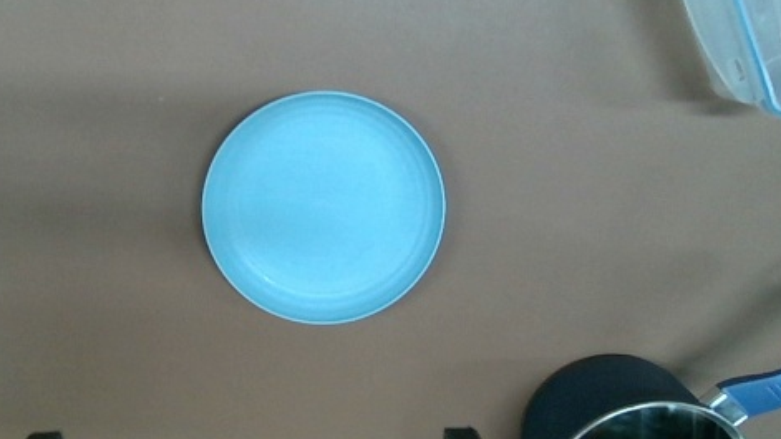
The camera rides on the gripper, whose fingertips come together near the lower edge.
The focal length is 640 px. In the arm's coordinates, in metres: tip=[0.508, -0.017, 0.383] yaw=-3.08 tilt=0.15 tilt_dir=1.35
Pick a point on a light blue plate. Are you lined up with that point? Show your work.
Light blue plate: pixel (322, 192)
Where the gripper would land: (300, 157)
Error right in the picture: about 0.018 m
Error up in the picture: about -0.030 m
Picture right, in the arm's axes = (cos(yaw), sin(yaw)) = (cos(-3.08), sin(-3.08)) = (-0.998, -0.062)
Picture up, in the arm's axes = (-sin(yaw), cos(yaw)) = (0.062, -0.998)
Move = error right * picture right + error up * picture up = 0.018 * (-0.998, -0.062) + (-0.030) * (0.062, -0.998) = (-0.020, 0.029) m
Target = tip + move = (0.508, -0.017) + (-0.020, 0.029) = (0.488, 0.012) m
Length of the move = sqrt((-0.020)^2 + 0.029^2) = 0.035 m
Lined up (within 0.02 m)? 0.035 >= 0.02, so no
